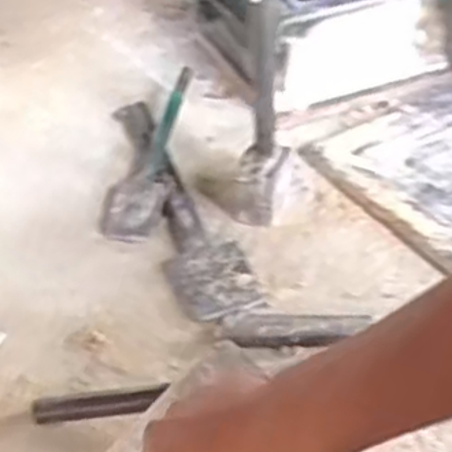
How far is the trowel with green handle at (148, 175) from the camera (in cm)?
100.0
